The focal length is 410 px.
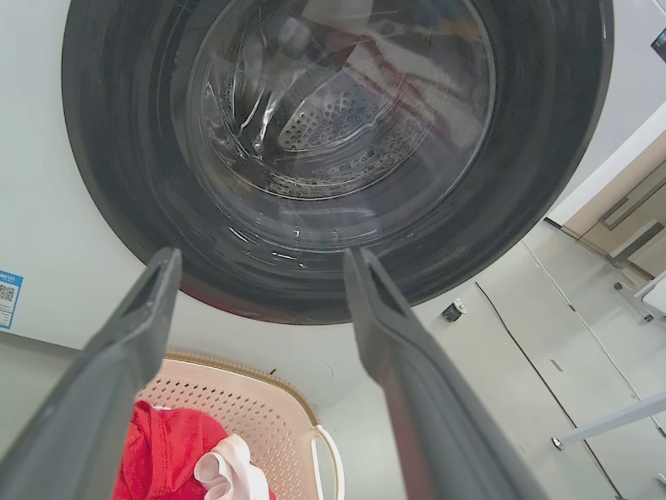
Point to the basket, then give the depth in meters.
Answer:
(259, 410), 0.561 meters

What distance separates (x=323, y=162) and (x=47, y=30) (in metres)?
0.302

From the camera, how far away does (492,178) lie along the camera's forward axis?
47.3 centimetres

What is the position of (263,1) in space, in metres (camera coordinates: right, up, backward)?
(-0.057, 0.207, -0.332)

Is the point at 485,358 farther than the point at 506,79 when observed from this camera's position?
Yes

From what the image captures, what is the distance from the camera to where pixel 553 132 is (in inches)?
17.21

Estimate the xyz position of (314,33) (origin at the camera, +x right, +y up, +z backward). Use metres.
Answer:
(-0.017, 0.202, -0.383)

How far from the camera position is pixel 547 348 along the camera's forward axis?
192.1cm

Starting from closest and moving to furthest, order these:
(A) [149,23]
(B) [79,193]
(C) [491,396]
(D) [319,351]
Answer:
1. (A) [149,23]
2. (B) [79,193]
3. (D) [319,351]
4. (C) [491,396]

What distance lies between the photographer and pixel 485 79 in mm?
412

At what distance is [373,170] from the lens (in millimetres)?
502

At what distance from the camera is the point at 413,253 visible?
518mm

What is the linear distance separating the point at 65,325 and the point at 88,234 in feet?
0.552

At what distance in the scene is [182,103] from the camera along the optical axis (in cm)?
36.4

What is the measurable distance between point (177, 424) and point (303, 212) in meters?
0.316

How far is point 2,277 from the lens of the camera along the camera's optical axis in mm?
441

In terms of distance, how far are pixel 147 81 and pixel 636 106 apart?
0.484m

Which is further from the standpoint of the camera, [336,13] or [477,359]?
[477,359]
